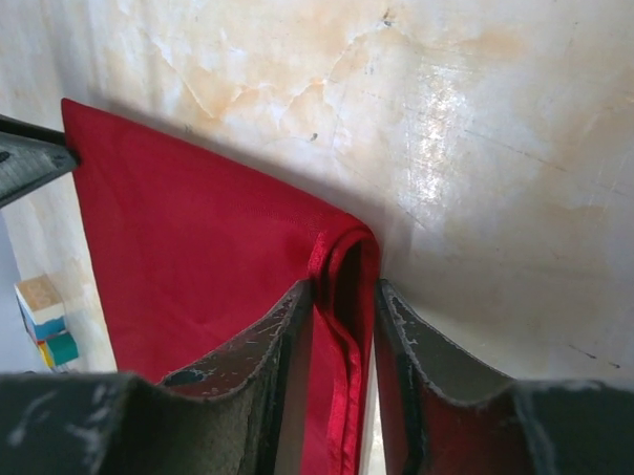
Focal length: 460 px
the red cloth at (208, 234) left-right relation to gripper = left
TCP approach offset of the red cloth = 5.5 centimeters
